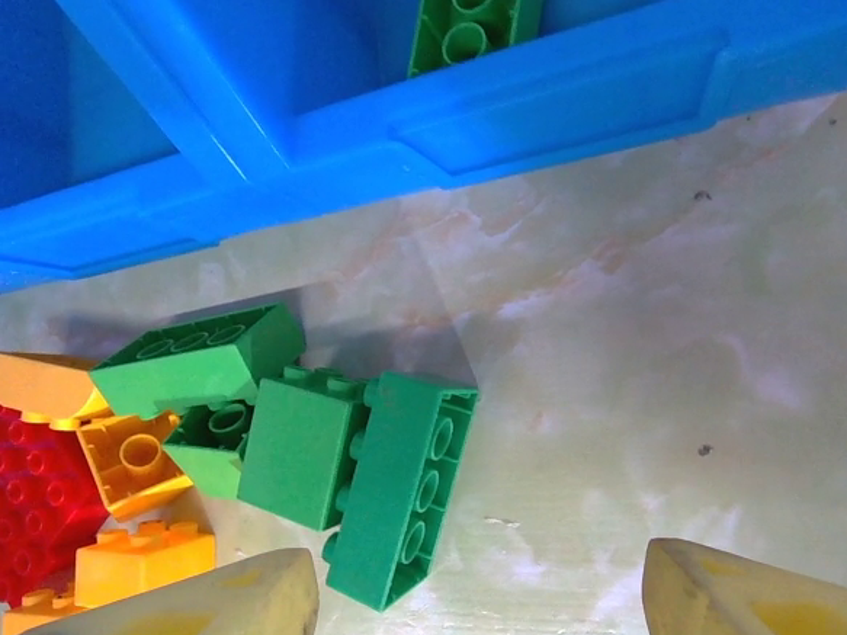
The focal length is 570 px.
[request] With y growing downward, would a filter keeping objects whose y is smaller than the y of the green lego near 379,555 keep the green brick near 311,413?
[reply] yes
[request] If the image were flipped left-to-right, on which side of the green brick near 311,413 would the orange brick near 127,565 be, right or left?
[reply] right
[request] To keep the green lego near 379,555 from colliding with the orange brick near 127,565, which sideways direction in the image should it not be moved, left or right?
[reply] left
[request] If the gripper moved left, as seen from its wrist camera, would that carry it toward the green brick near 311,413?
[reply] yes
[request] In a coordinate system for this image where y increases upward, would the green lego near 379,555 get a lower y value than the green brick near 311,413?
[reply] yes
